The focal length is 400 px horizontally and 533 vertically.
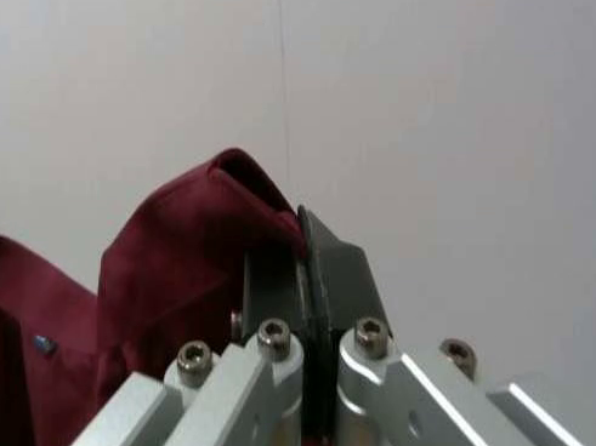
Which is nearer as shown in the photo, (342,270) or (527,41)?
(342,270)

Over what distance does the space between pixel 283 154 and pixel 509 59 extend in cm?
36.5

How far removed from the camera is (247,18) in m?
0.719

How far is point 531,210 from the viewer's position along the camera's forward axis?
1.850 ft

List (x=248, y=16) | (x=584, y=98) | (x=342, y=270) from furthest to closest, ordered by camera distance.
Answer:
(x=248, y=16), (x=584, y=98), (x=342, y=270)

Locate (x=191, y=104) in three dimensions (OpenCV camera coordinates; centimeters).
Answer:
(-22.8, -18.8, 82.5)

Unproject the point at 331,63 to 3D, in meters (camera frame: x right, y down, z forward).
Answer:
(0.054, -0.195, 0.659)

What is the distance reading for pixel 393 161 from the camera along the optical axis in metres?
0.642

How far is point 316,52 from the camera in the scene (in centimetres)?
66.8

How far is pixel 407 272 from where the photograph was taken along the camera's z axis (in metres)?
0.666

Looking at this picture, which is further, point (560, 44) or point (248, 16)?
point (248, 16)

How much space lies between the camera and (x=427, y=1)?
57.3cm

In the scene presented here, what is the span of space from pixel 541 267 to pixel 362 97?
0.313 m

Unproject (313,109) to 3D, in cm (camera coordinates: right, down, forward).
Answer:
(2.5, -14.6, 69.2)

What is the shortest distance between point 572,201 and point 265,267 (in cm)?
55.2

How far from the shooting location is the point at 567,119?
525 millimetres

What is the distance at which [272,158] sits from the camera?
752mm

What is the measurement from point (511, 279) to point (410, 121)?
0.223 meters

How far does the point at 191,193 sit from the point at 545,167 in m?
0.547

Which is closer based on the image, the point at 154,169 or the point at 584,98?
the point at 584,98

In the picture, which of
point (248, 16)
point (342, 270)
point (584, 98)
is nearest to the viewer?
point (342, 270)

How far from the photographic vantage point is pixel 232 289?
0.142 metres

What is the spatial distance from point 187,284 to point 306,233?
1.90 inches
